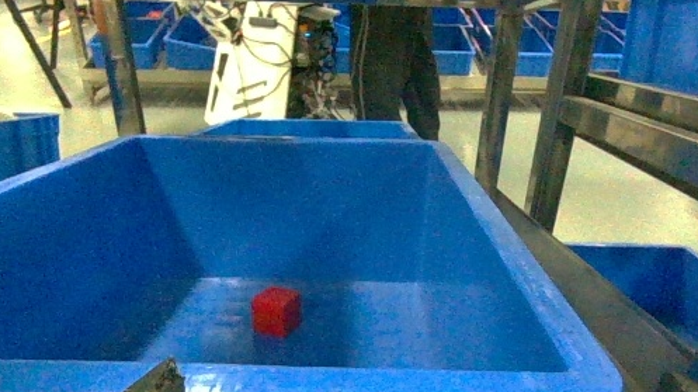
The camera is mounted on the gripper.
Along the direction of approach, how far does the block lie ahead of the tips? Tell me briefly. 359 millimetres in the pointing direction.
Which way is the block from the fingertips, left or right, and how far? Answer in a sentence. It comes to 103 millimetres to the left.
